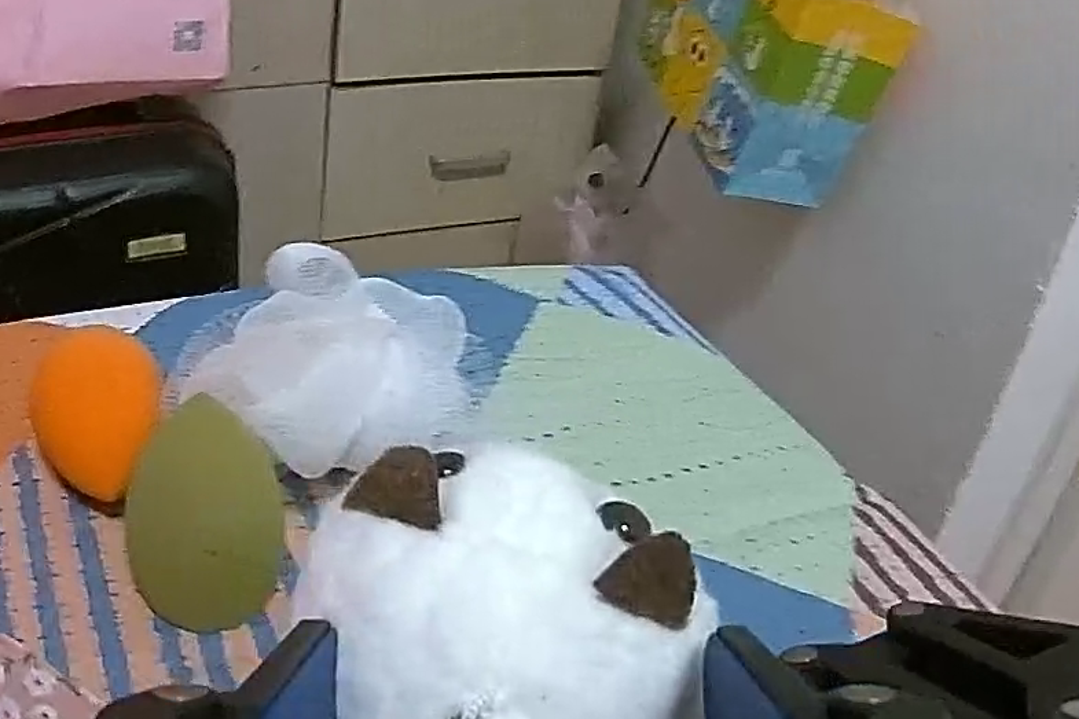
Is the green sponge at (205, 527) too wide to be grasped by fingers that can open only to 60mm?

no

State whether the black suitcase at (33, 231) lies to the right or left of the white plush toy as seen in the image.

left

Relative to the photo, should the black suitcase at (33, 231) be pushed down or up so it arrives at the white plush toy?

down

On the screen, to get to the green sponge at (205, 527), which vertical direction does the patchwork table cloth at (645, 410) need to take?

down

Versus the green sponge at (205, 527), is the black suitcase at (33, 231) further right or further left in the image?

left

Seen from the wrist camera, is moving the patchwork table cloth at (645, 410) toward the orange sponge at (95, 410) a move to the right or to the left?

left

Considering only the vertical axis of the image, is the orange sponge at (95, 410) down or up from the green sponge at (205, 527)?

up

Which is true of the green sponge at (205, 527) compared with the patchwork table cloth at (645, 410): it is farther from the camera, or it is closer to the camera?

closer

